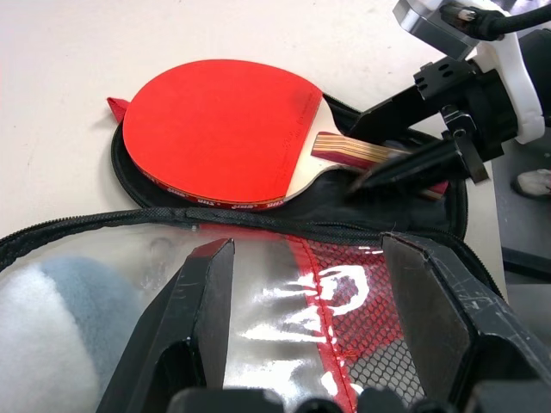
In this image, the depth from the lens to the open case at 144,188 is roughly 8.7 in.
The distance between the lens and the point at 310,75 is 12.2 in.
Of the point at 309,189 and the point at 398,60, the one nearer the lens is the point at 309,189.
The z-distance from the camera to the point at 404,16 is 6.3 in.
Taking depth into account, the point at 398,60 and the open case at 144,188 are 10.8 in apart.
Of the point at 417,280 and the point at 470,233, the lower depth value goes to the point at 417,280.
